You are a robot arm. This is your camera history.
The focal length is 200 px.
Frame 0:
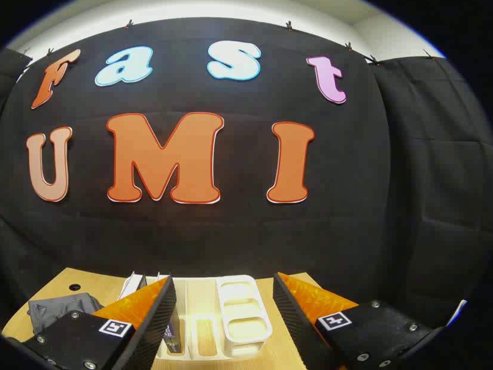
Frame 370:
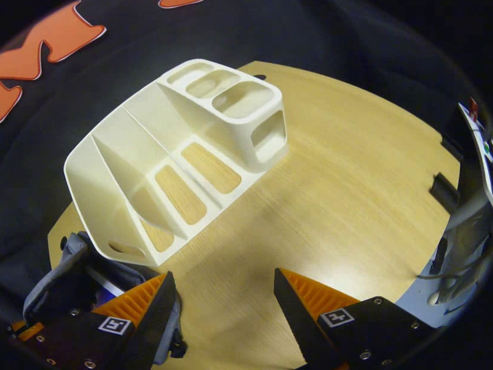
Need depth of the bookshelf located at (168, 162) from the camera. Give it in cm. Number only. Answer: 40.5
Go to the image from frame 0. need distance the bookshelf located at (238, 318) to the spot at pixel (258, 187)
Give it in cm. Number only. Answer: 43.3
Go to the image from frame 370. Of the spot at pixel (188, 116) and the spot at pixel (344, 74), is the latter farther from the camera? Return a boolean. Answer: True
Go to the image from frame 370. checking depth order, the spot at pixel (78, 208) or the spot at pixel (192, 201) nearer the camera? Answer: spot at pixel (78, 208)
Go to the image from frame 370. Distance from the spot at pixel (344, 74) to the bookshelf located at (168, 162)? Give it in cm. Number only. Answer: 102.5
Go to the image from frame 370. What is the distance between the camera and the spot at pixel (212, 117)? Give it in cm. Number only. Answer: 23.7
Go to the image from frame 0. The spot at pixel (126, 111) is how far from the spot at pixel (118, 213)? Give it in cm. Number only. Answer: 37.4
